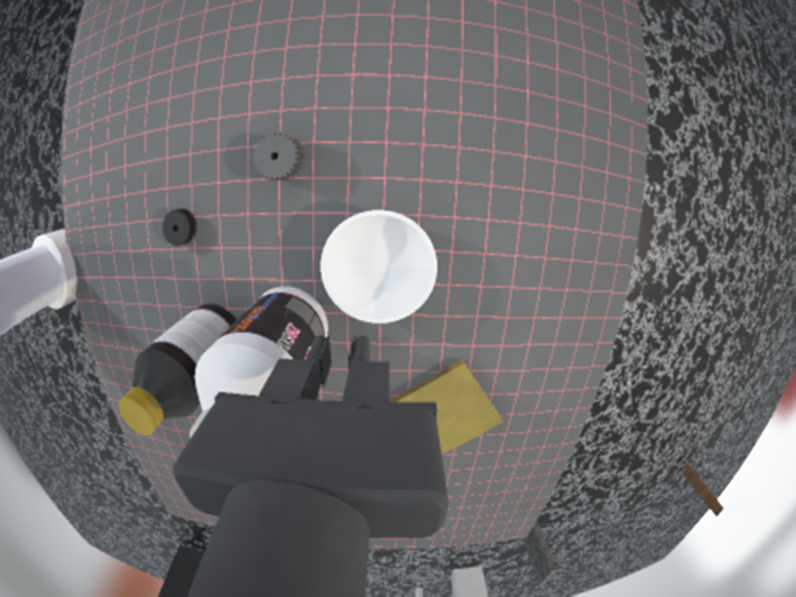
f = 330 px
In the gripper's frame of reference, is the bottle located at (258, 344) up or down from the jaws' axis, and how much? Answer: 0.3 cm up
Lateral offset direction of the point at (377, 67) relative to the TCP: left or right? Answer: right
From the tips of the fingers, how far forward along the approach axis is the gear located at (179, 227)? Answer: approximately 8.3 cm
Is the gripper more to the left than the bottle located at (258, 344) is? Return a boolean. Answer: false
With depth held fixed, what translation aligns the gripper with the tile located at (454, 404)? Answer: 8.5 cm to the right, 11.2 cm down
